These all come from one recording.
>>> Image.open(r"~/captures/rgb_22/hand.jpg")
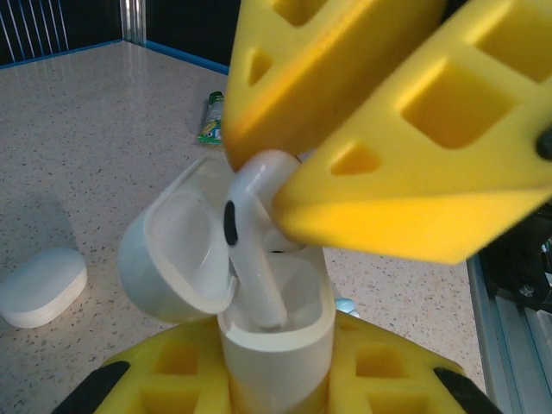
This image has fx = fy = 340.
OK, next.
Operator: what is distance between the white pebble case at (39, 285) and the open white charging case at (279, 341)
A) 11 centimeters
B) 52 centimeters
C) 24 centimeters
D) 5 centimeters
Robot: C) 24 centimeters
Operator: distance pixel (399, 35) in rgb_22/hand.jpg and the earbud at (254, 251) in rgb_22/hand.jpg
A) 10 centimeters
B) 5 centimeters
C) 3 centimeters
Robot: B) 5 centimeters
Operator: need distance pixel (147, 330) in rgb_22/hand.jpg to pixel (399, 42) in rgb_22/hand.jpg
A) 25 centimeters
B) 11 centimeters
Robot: A) 25 centimeters
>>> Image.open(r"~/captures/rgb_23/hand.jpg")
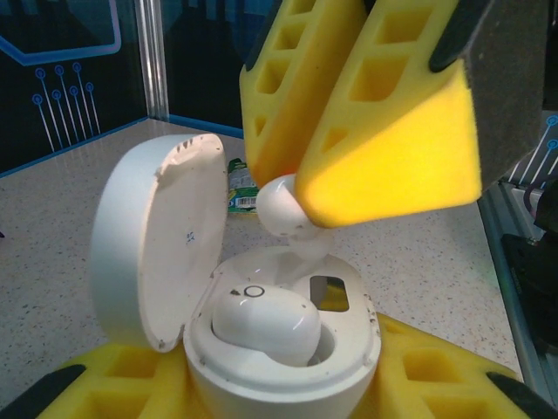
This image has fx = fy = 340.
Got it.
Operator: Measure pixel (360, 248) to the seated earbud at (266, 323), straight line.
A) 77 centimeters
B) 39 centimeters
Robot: B) 39 centimeters
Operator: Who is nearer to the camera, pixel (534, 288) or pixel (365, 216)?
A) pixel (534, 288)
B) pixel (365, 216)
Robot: B) pixel (365, 216)
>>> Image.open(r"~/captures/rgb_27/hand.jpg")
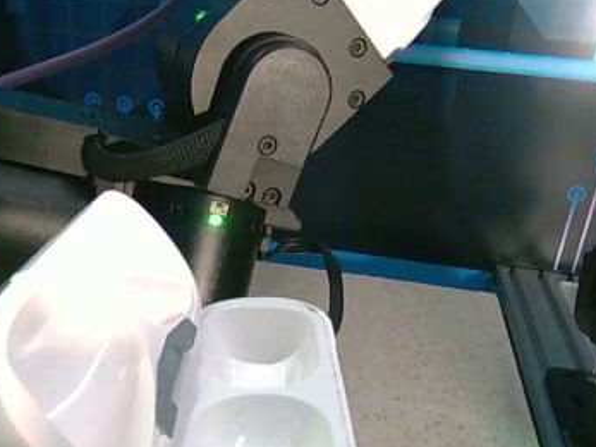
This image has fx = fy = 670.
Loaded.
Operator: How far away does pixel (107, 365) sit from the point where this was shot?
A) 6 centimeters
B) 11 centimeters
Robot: A) 6 centimeters
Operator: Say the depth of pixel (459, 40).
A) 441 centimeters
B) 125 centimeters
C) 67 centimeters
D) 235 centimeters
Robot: C) 67 centimeters
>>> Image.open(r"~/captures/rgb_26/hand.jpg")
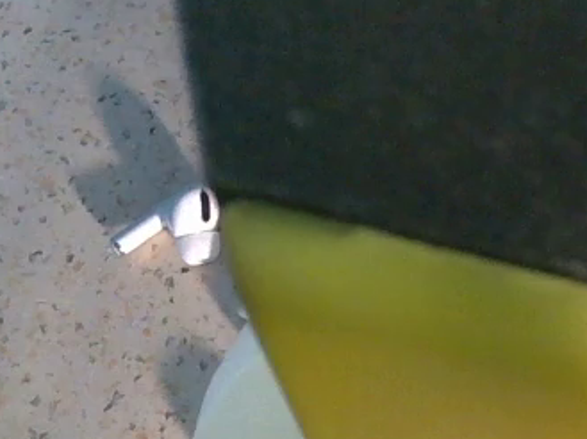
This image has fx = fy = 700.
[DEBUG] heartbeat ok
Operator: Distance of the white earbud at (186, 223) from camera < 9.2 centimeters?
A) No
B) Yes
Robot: A) No
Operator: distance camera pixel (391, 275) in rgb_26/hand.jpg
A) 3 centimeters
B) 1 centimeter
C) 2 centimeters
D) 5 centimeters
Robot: A) 3 centimeters
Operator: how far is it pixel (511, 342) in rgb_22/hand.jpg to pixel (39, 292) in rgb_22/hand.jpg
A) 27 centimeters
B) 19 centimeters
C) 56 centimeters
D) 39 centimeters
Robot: D) 39 centimeters
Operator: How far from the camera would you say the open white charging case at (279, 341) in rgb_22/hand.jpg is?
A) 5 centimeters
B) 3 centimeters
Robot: A) 5 centimeters
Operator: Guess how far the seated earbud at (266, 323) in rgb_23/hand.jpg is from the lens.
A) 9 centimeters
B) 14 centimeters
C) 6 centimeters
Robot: C) 6 centimeters
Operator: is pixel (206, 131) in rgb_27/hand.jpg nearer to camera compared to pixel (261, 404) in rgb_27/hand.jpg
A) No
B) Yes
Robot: A) No
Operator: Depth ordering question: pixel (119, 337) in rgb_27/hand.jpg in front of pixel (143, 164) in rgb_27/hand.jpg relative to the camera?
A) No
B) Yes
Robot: B) Yes
